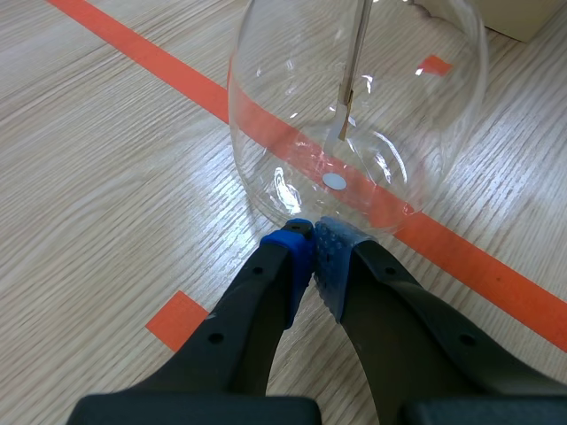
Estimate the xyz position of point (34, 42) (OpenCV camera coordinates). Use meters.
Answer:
(-0.175, -0.124, 0.239)

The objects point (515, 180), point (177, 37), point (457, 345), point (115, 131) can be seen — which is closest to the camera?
point (457, 345)

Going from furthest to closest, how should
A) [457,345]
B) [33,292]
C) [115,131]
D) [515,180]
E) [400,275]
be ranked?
1. [115,131]
2. [515,180]
3. [33,292]
4. [400,275]
5. [457,345]

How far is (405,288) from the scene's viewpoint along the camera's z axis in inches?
3.17

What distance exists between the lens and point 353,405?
126 mm

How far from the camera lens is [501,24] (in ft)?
0.75

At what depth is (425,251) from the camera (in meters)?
0.15

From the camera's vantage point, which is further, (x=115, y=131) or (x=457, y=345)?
(x=115, y=131)

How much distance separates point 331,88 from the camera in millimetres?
209

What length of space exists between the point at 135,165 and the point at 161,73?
0.07 m

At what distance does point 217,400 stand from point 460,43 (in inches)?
10.29

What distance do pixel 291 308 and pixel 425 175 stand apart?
108 mm

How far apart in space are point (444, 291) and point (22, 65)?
28.5 centimetres

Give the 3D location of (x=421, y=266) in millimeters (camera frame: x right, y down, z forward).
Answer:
(59, 20, 152)

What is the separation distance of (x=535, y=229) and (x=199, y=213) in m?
0.16

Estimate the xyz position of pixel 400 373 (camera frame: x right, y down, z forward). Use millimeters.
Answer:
(26, 35, 79)

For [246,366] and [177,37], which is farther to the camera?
[177,37]

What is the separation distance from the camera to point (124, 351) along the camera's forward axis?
0.448 feet

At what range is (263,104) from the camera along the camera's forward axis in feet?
0.67

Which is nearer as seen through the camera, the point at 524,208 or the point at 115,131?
the point at 524,208

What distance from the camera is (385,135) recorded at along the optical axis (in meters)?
0.19

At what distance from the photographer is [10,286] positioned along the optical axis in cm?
15.1
